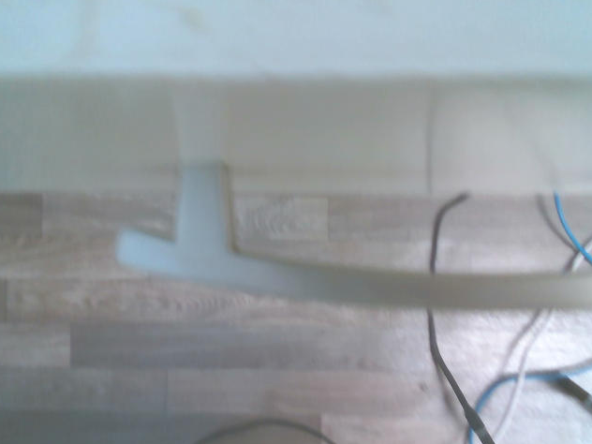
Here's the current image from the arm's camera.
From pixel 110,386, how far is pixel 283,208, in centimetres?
38.0cm.

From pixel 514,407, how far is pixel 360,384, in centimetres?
23.3cm.

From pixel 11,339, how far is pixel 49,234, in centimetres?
17.1cm.

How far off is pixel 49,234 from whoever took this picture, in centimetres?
88.2cm.

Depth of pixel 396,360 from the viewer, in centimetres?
87.0cm.

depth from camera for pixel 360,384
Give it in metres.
0.870m.

